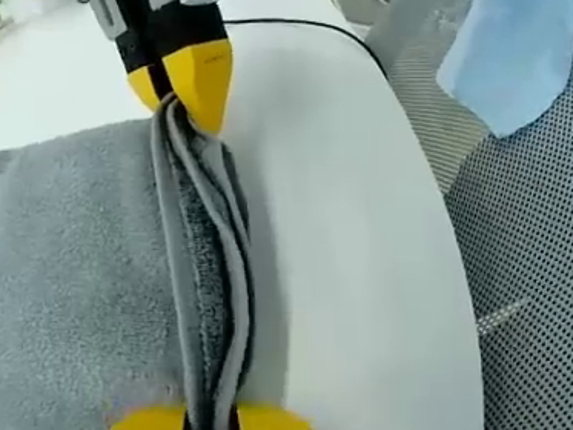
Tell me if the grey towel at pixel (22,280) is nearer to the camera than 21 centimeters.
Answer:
yes
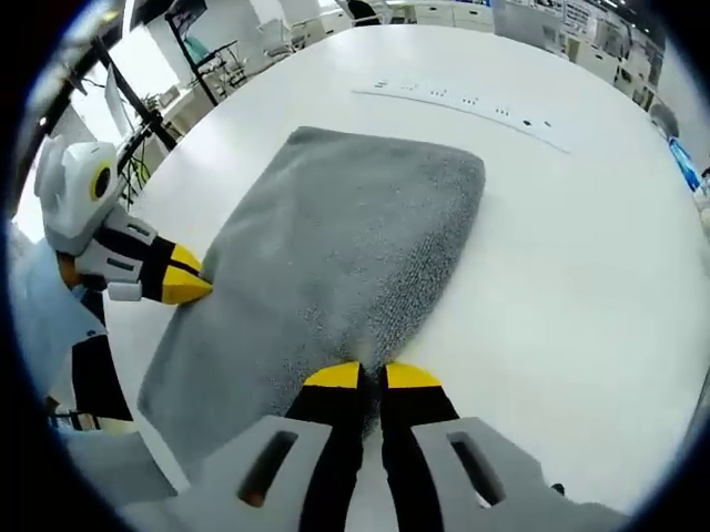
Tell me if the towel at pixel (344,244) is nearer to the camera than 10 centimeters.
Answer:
no
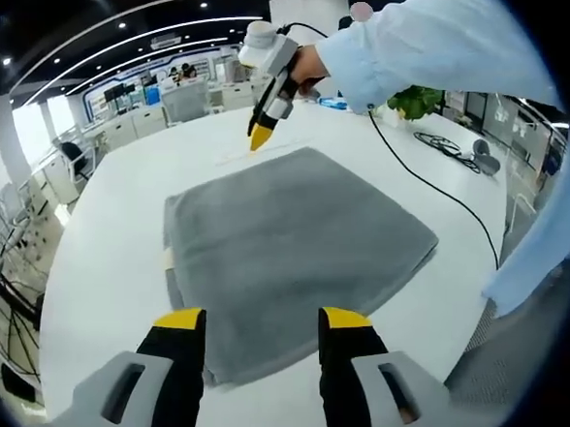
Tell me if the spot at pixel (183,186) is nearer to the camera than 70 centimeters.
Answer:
yes
